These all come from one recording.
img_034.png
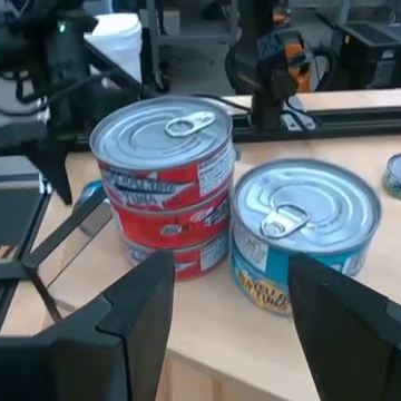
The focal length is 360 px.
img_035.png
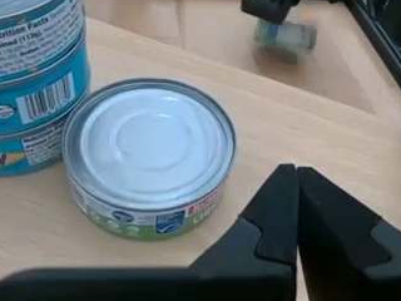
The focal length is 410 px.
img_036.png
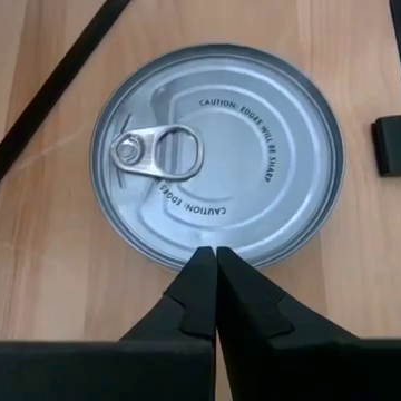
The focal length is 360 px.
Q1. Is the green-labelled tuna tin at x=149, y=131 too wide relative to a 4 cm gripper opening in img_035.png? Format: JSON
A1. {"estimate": true}

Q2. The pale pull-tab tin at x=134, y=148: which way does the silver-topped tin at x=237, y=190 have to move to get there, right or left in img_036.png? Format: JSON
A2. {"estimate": "left"}

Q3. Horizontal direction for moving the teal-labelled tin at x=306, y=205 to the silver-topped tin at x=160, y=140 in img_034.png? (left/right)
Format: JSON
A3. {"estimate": "left"}

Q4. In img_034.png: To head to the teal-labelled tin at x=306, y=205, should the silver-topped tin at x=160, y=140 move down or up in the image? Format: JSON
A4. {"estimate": "down"}

